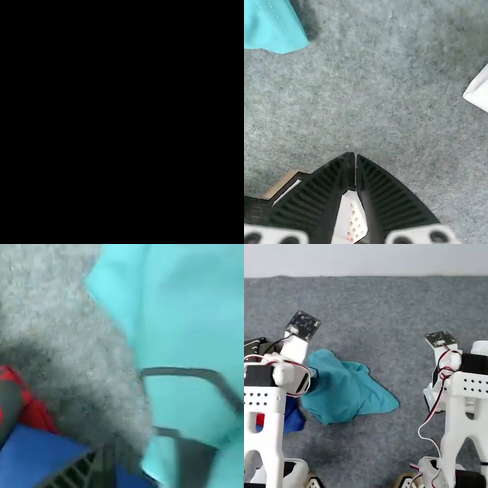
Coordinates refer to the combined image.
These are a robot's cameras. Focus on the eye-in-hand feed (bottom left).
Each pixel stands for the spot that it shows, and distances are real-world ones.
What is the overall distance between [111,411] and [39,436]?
51mm

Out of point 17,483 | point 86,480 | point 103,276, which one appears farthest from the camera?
point 103,276

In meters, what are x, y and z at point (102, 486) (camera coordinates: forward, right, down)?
(0.118, -0.005, 0.033)

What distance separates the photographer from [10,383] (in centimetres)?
21.2

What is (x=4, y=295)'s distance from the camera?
0.843 feet

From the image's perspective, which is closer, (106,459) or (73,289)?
(106,459)

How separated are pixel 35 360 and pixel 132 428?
0.067m

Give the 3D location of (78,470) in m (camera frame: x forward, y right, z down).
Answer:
(0.120, -0.012, 0.028)

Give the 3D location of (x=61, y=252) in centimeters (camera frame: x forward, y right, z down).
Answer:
(25.0, -3.4, -6.3)

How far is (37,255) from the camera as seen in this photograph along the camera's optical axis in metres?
0.253

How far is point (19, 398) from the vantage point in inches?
8.18

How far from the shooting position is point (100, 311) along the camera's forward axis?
24.4 centimetres

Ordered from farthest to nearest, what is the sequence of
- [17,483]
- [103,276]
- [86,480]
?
[103,276], [17,483], [86,480]

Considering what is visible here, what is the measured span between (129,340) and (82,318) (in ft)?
0.100

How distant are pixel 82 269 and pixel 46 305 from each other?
29 millimetres

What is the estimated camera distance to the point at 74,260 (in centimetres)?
24.8

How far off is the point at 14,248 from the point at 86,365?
7.9 centimetres

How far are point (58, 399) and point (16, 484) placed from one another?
0.254 feet

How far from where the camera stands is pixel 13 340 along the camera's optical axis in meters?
0.255

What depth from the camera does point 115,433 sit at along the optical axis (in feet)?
0.788

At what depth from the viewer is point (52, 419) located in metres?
0.246

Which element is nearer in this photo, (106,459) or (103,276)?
(106,459)
